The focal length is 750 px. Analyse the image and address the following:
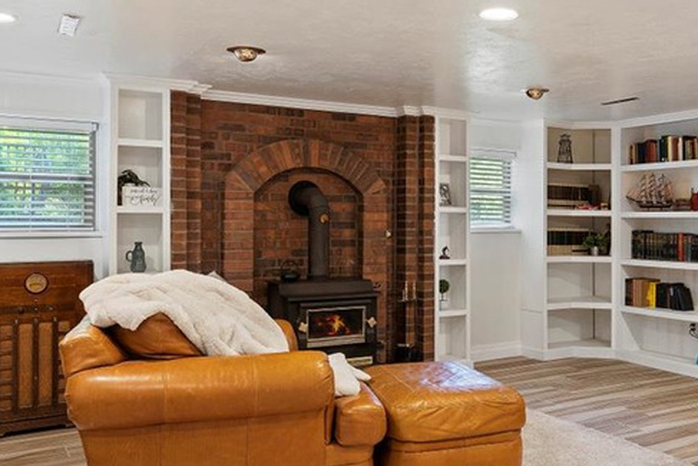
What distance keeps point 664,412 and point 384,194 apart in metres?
2.74

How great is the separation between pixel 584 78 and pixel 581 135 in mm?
2567

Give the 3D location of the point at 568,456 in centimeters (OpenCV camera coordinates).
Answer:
(119, 121, 397)

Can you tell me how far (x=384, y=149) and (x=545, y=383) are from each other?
229cm

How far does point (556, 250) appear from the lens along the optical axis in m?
6.81

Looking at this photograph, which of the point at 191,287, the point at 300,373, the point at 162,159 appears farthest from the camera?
the point at 162,159

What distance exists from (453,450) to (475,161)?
3.83 m

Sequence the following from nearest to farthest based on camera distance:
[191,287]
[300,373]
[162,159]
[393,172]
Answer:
[300,373], [191,287], [162,159], [393,172]

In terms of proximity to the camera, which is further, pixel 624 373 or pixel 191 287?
pixel 624 373

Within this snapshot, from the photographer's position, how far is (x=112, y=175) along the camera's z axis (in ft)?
16.7

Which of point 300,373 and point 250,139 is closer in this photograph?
point 300,373

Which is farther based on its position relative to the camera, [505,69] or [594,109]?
[594,109]

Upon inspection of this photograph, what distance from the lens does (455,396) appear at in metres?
3.52

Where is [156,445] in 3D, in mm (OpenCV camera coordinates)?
(-726, 822, 3112)

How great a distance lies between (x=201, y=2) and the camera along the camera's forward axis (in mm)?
3272

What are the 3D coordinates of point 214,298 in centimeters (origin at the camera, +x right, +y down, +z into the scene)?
(-64, 32, 387)

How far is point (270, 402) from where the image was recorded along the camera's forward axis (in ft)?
10.3

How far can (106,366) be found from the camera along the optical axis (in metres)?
3.15

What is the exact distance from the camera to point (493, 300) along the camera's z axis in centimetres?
685

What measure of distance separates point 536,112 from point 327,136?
1829 mm

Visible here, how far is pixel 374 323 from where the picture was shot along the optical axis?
19.0 ft

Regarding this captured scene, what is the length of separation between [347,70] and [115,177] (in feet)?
5.44

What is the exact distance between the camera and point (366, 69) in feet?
15.1
